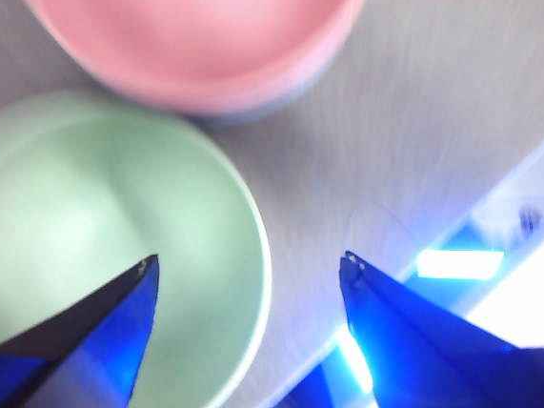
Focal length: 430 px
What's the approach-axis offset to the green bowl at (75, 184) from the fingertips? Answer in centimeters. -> 10.7
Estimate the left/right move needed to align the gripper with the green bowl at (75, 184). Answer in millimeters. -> left: 96
